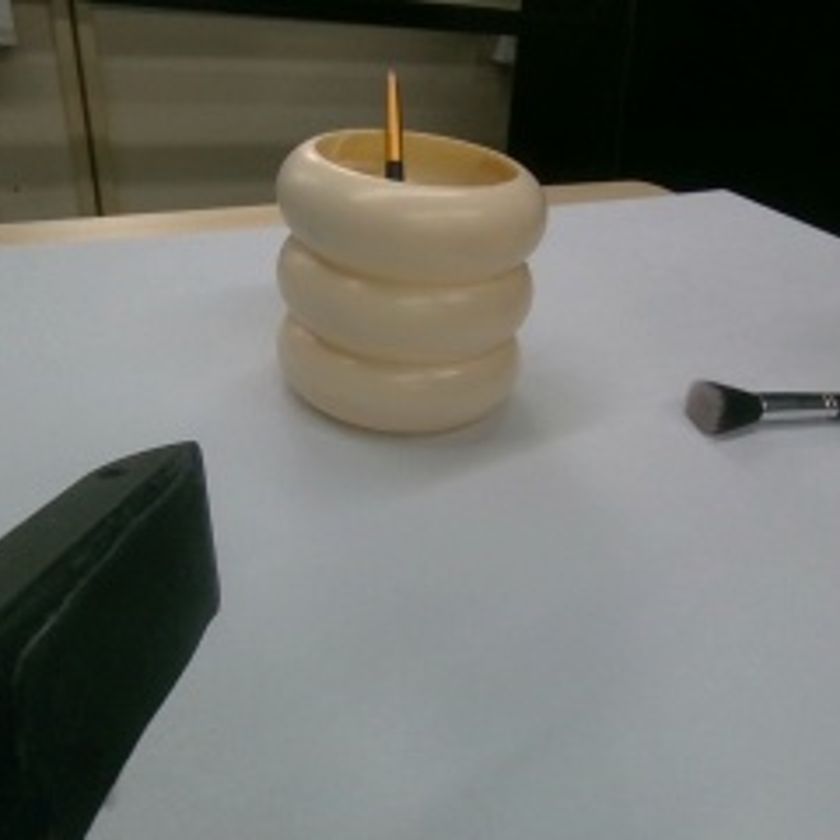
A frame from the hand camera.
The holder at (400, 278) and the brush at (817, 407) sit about 0.211m from each other.
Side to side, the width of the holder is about 0.094m.
